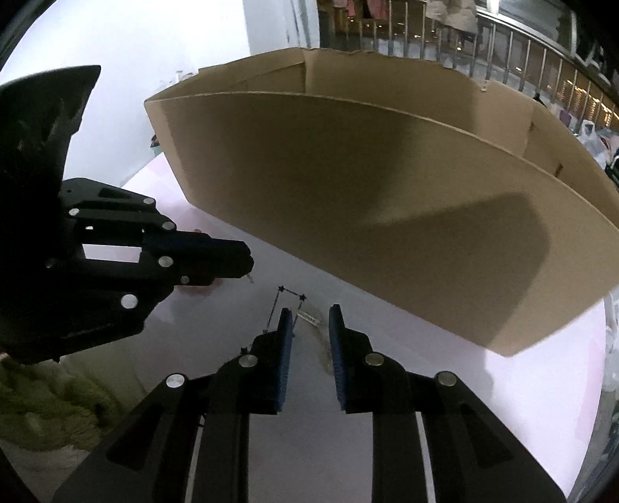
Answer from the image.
(1) Is it more than 0.05 metres from the camera to the surface at 341,340?
[A] Yes
[B] No
Solution: A
(2) What distance is the surface at 178,97 from the camera at?
[A] 0.287 metres
[B] 0.172 metres
[C] 0.103 metres
Solution: C
(3) Length of the straight line joining the surface at 327,452 and the surface at 209,113?
[A] 0.127 metres
[B] 0.273 metres
[C] 0.186 metres
Solution: C
(4) is the surface at 327,452 nearer to camera compared to the surface at 451,177
[A] No
[B] Yes
Solution: A
(5) Distance of the surface at 341,340 relative to the surface at 157,287?
[A] 0.081 metres
[B] 0.115 metres
[C] 0.230 metres
[D] 0.163 metres
Solution: A
(6) What's the distance to the surface at 293,83 from the camera position?
[A] 0.252 metres
[B] 0.134 metres
Solution: A
